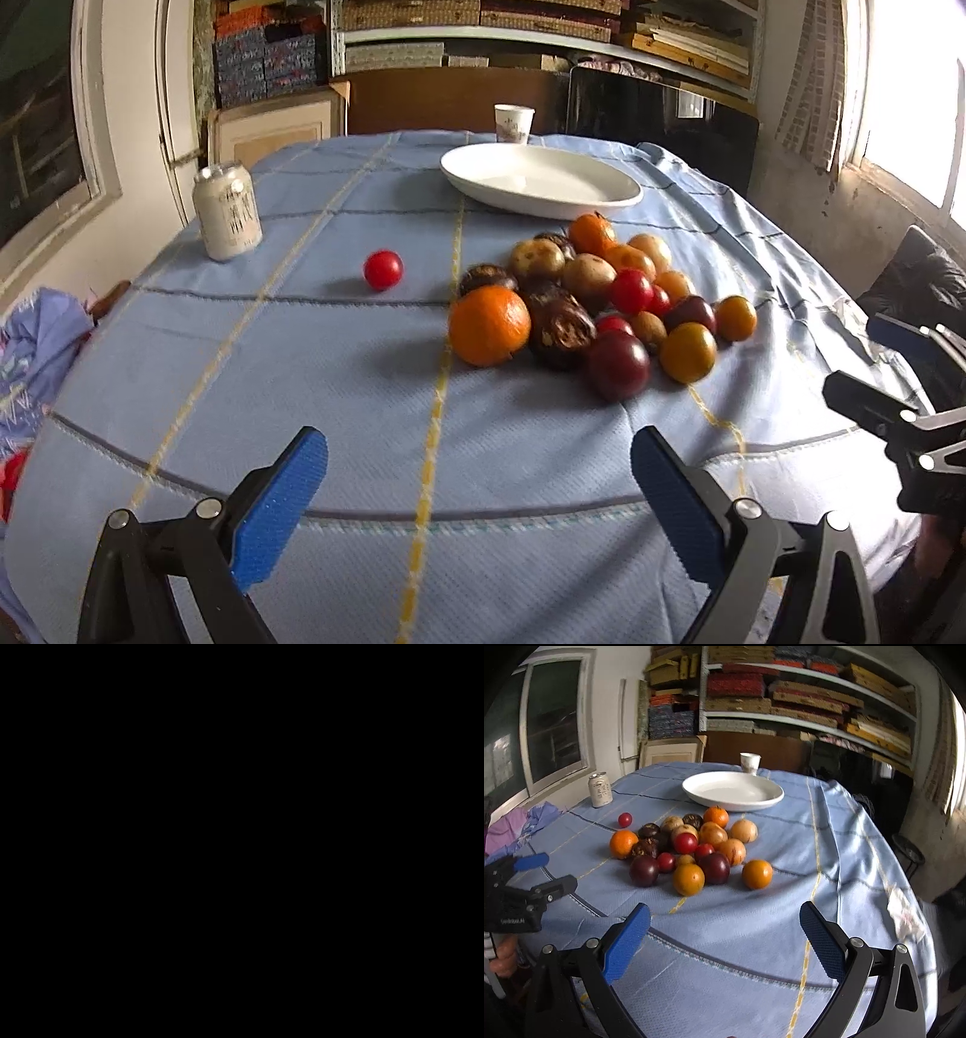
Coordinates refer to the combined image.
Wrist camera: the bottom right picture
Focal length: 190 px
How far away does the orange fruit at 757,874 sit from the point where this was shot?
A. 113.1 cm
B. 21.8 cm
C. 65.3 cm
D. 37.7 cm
B
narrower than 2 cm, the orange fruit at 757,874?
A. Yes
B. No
B
